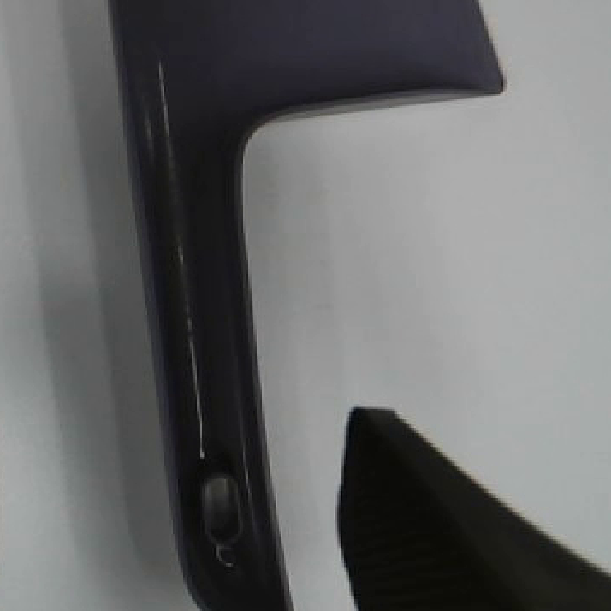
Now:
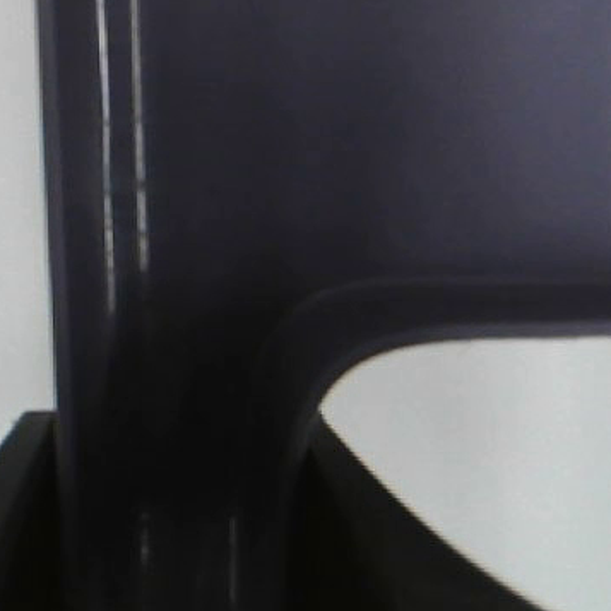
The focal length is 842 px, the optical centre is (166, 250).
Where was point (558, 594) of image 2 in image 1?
[545, 297]
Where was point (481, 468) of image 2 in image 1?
[462, 197]
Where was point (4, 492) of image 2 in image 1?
on the gripper
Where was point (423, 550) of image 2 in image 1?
on the gripper
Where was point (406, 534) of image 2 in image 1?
on the gripper
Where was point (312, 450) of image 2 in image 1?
on the gripper
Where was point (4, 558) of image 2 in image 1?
on the gripper
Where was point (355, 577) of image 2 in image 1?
on the gripper
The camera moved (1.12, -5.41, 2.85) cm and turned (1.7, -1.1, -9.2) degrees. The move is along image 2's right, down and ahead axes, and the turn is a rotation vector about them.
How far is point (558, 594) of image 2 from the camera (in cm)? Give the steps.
Match in image 1: (545, 297)
Lens distortion: small
Without the rotation = (545, 297) rotated by (-1.7, 1.1, 9.2) degrees = (551, 385)
Disparity in y = 385 - 594 = -209 px
Pixels from centre = 385 - 250 = 135 px
Depth = (focal length · move down - pixels from centre · move ahead) / disparity = (842 · (-5.41) - 135 · 2.85) / (-209) = (-4555.22 - 384.75) / (-209) = -4939.97 / (-209) = 23.6 cm
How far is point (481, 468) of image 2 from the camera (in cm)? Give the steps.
Match in image 1: (462, 197)
Lens distortion: small
Without the rotation = (462, 197) rotated by (-1.7, 1.1, 9.2) degrees = (483, 271)
Disparity in y = 271 - 468 = -197 px
Pixels from centre = 271 - 250 = 21 px
Depth = (focal length · move down - pixels from centre · move ahead) / disparity = (842 · (-5.41) - 21 · 2.85) / (-197) = (-4555.22 - 59.85) / (-197) = -4615.07 / (-197) = 23.4 cm
